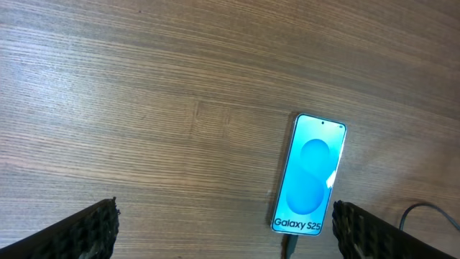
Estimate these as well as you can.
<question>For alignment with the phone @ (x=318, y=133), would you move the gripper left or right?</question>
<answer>right</answer>
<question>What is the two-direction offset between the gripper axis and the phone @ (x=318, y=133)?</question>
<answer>Right: 10.7 centimetres, down: 5.5 centimetres.</answer>
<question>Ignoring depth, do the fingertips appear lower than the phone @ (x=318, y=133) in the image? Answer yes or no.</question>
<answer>Yes.</answer>
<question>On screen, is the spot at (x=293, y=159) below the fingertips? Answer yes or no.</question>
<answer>No.</answer>
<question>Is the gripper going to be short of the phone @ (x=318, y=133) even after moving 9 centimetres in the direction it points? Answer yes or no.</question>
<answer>Yes.</answer>
